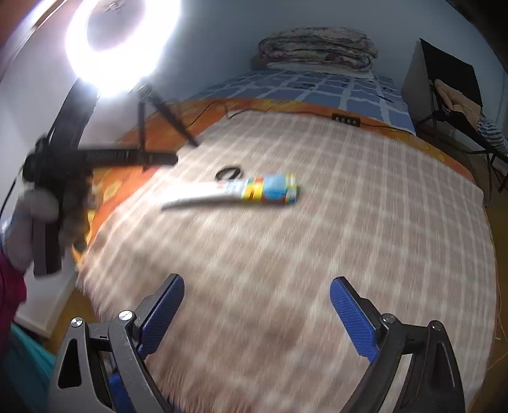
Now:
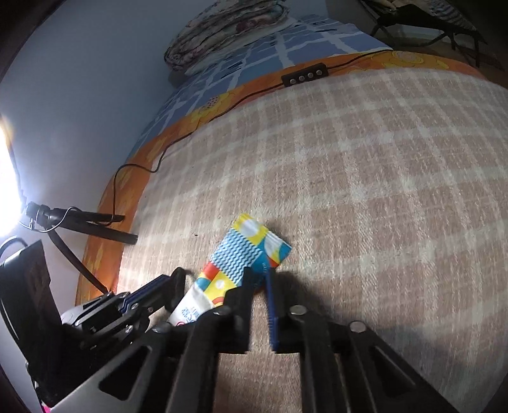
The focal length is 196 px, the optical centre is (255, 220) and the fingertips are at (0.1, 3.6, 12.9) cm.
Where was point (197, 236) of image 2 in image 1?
[250, 157]
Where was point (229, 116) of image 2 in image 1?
[293, 116]
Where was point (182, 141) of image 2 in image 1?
[256, 112]
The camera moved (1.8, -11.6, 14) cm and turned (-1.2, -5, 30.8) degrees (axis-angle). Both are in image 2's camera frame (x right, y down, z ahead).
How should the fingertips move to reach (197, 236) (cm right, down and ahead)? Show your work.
Same point in image 1: (250, 157)
Lens distortion: small
With the camera's turn undone = (250, 157) rotated by (1.2, 5, -30.8) degrees = (234, 160)
Shift in y = 160 − 236 = -76 px
Pixels from centre = 160 − 220 = -60 px
Depth = (focal length × move down − pixels from centre × move ahead) / shift = (196 × (-11.6) − (-60) × 14) / (-76) = (-2273.6 − (-840)) / (-76) = -1433.6 / (-76) = 18.9 cm
Right of the camera = (x − centre x) × depth / focal length = (197 − 255) × 18.9 / 196 = -5.6 cm
Down from the camera = (y − centre y) × depth / focal length = (236 − 220) × 18.9 / 196 = 1.5 cm
Offset = (right, down, depth) − fingertips = (-5.6, 1.5, 18.9) − (0.1, 3.6, 12.9) = (-5.7, -2.1, 6.0) cm
Between the fingers? no
